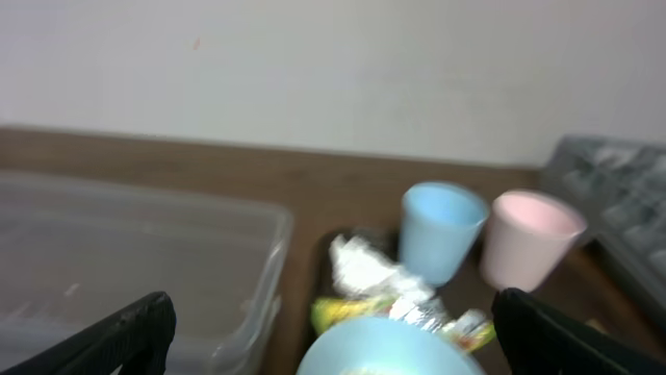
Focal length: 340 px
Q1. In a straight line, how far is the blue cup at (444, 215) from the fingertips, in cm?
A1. My estimate: 28.5 centimeters.

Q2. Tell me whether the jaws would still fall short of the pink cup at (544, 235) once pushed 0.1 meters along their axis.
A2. Yes

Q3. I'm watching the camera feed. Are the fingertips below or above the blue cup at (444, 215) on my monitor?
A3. In the picture, the fingertips are below the blue cup at (444, 215).

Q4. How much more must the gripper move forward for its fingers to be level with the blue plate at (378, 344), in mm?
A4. 97 millimeters or so.

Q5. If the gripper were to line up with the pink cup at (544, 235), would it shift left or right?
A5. Should be right.

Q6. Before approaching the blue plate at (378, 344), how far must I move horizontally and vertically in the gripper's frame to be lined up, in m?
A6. It's 0.031 meters to the right and 0.134 meters down.

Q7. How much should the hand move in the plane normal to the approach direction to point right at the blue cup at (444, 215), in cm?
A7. Aligning the claw with the blue cup at (444, 215) in the gripper's own frame takes 11.5 centimeters to the right and 11.0 centimeters down.

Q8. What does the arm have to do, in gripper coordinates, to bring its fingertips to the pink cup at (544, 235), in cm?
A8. The fingertips will meet the pink cup at (544, 235) after a gripper-frame move of 18.3 centimeters to the right, 9.4 centimeters down and 17.4 centimeters forward.

